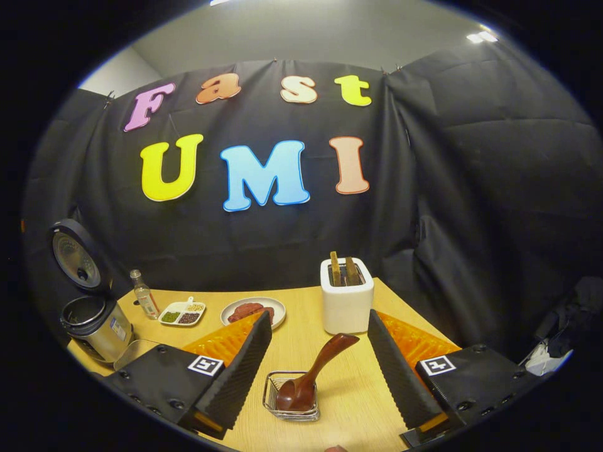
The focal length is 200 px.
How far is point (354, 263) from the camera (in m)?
0.538
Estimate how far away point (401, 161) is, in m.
0.909
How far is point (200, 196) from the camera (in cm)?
75.0
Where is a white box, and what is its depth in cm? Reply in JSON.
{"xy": [346, 301], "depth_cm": 43.1}
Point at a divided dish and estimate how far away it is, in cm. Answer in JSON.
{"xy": [183, 312], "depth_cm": 51.9}
